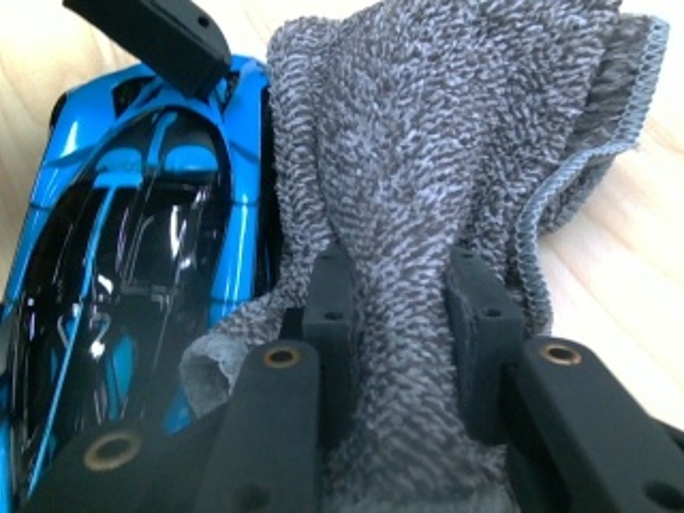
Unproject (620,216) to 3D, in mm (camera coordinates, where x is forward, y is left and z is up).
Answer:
(126, -77, 11)

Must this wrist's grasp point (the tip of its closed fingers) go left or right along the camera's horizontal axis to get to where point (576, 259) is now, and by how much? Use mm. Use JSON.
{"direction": "right", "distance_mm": 51}

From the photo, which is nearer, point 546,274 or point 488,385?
point 488,385

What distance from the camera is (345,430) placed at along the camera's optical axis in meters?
0.066

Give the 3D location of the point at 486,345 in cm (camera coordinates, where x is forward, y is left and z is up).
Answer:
(6.6, -2.1, -1.3)

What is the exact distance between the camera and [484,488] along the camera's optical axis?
0.062m

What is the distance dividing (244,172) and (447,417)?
0.078m

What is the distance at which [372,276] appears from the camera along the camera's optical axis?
0.077 m

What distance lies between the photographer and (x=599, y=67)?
0.090 meters

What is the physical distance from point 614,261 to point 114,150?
0.136m

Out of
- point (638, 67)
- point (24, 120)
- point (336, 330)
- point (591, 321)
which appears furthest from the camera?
point (24, 120)

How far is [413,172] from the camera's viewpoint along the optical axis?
0.080 meters

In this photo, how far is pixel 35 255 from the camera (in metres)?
0.107

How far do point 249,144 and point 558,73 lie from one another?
0.073m

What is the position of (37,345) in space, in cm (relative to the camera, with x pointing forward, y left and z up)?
(9.7, 6.3, -1.8)

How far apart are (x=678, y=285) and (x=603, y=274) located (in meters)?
0.018

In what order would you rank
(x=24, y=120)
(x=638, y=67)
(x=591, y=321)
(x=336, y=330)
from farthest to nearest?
(x=24, y=120) > (x=591, y=321) > (x=638, y=67) > (x=336, y=330)

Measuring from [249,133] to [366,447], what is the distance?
8.5 centimetres

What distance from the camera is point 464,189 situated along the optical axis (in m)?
0.082

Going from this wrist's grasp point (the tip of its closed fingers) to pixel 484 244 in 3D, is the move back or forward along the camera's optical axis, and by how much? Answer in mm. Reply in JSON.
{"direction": "back", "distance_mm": 22}

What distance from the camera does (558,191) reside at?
0.288 feet

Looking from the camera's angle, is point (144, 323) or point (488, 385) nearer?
point (488, 385)

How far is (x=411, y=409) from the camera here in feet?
0.214

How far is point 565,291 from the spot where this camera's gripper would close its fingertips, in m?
0.047

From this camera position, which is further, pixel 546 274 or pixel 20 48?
pixel 20 48

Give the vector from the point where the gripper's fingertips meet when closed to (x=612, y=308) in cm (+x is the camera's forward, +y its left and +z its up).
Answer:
(0.4, -5.7, -0.7)

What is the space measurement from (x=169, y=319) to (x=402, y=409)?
5.4cm
